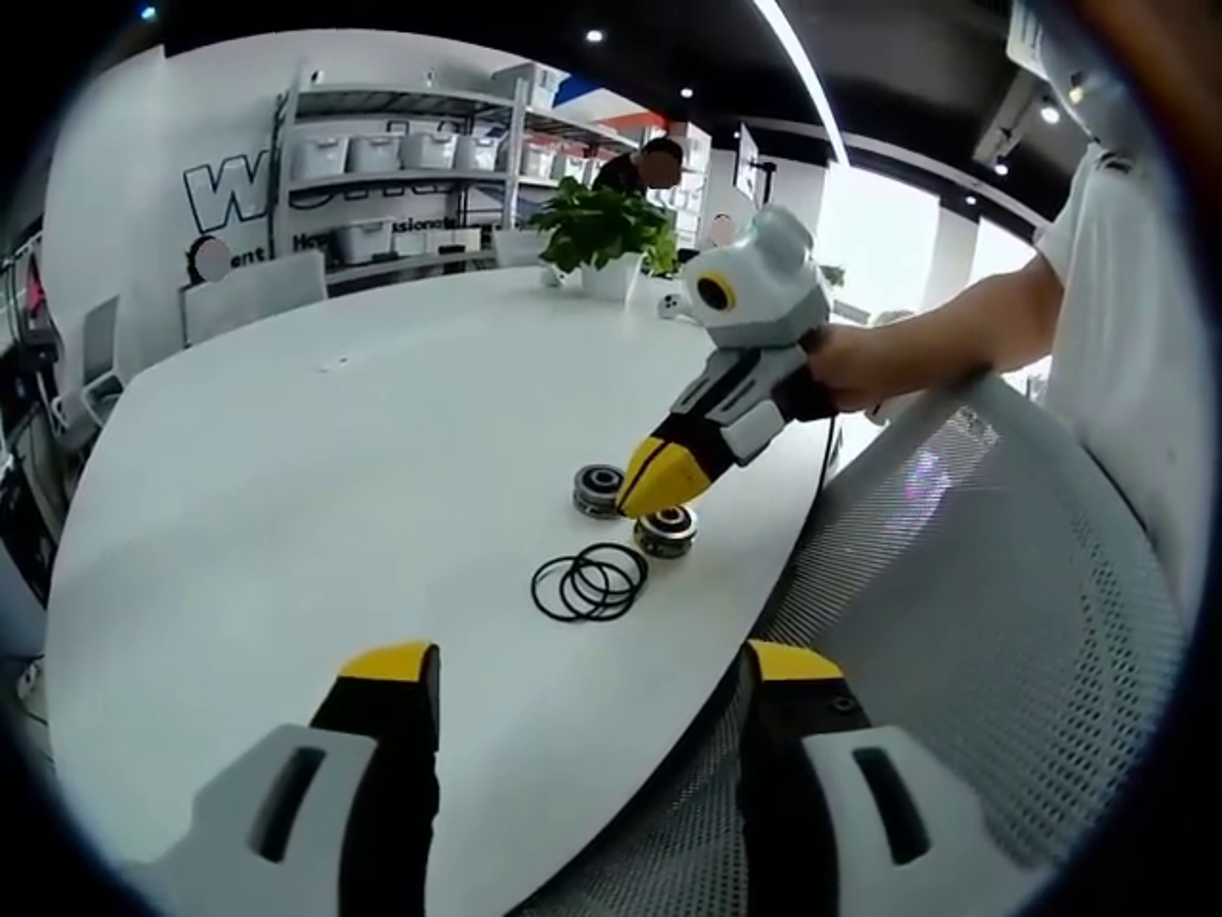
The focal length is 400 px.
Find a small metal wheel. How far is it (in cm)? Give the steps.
Location: (663, 533)
Opposite edges: (634, 532), (695, 532)
Apparent size = 695 - 634 = 61 px
Actual size ≈ 4.0 cm
Distance from the camera = focal length × actual size / apparent size = 400 × 4.0 / 61 = 26.2 cm
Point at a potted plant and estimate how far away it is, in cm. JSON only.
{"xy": [604, 230], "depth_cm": 79.1}
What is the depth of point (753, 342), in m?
0.23
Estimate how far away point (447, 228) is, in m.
2.47
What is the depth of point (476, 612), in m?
0.21
